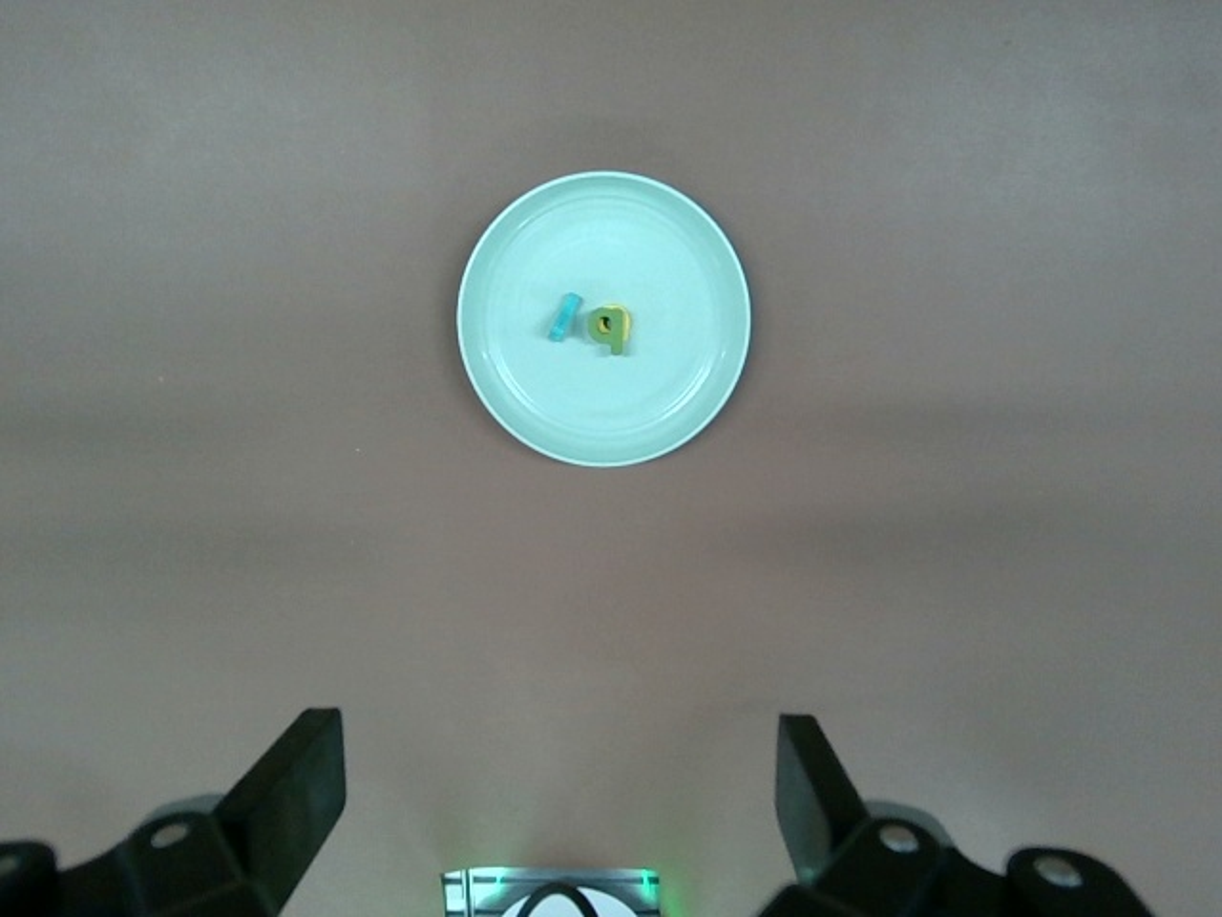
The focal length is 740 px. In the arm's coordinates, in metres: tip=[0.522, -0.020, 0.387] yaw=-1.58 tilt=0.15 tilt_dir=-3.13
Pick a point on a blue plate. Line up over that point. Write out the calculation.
Blue plate: at (604, 237)
Spot straight below the gripper: (593, 403)
Error right in the picture ≈ 0.010 m
Error up in the picture ≈ 0.115 m
Picture right, in the arm's axes = (cos(yaw), sin(yaw)) = (cos(-1.58), sin(-1.58)) = (-0.009, -1.000)
Picture up, in the arm's axes = (-sin(yaw), cos(yaw)) = (1.000, -0.009)
Move = error right × picture right + error up × picture up = 0.010 × (-0.009, -1.000) + 0.115 × (1.000, -0.009) = (0.115, -0.011) m
New position = tip + move = (0.522, -0.020) + (0.115, -0.011) = (0.637, -0.031) m
Distance to move = √(0.115² + (-0.011)²) = 0.116 m
Lined up before moving (within 0.02 m)? 0.116 ≥ 0.02, so no
